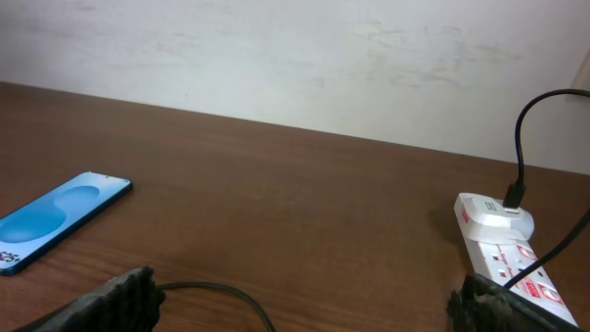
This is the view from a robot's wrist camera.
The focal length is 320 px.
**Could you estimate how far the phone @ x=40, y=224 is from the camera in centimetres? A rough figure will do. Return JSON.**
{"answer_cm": 32}

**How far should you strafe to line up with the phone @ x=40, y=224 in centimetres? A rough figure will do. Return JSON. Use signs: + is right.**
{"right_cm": -28}

